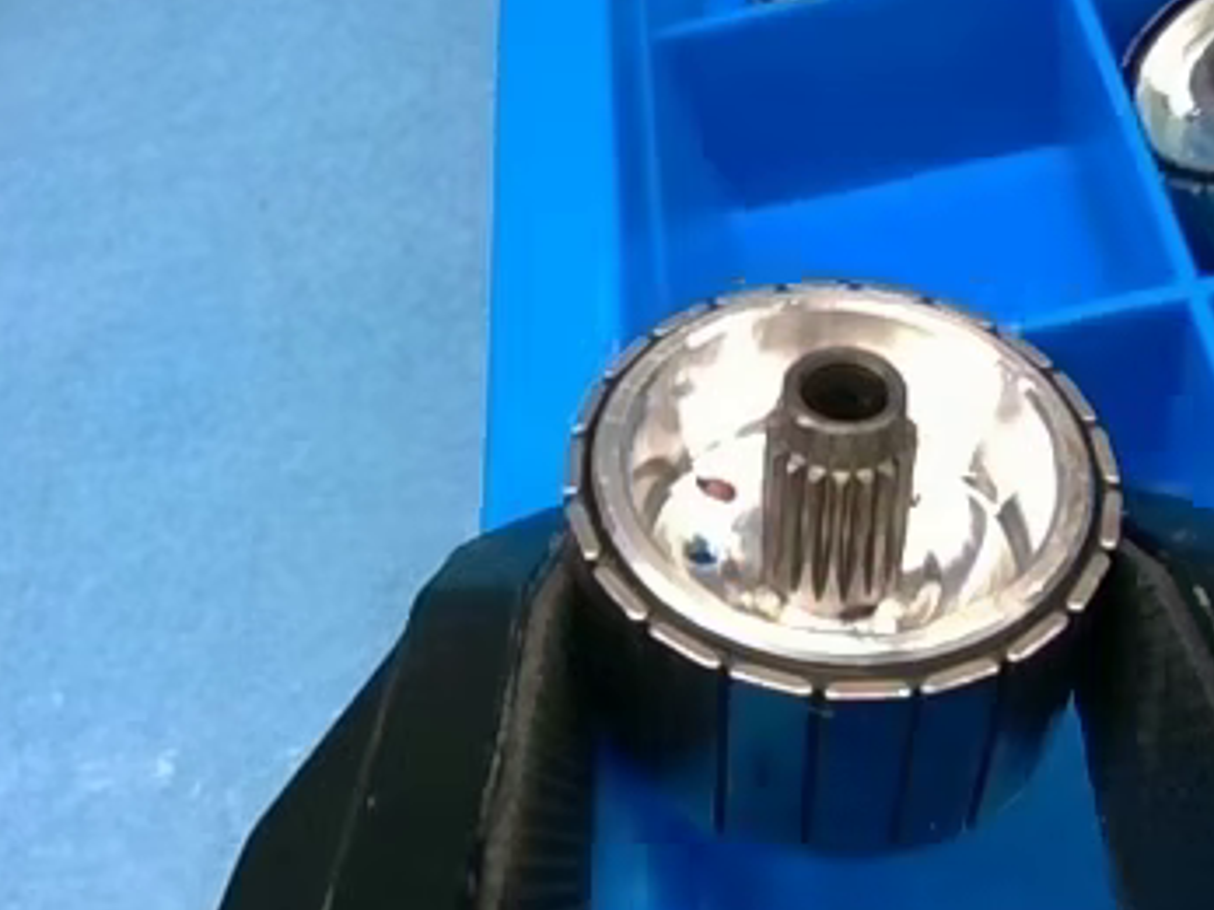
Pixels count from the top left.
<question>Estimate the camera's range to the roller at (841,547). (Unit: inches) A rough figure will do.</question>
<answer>Along the camera's viewing axis, the roller at (841,547) is 3 inches out.</answer>
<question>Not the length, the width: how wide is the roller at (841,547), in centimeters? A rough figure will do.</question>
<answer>The width of the roller at (841,547) is 3 centimeters.</answer>
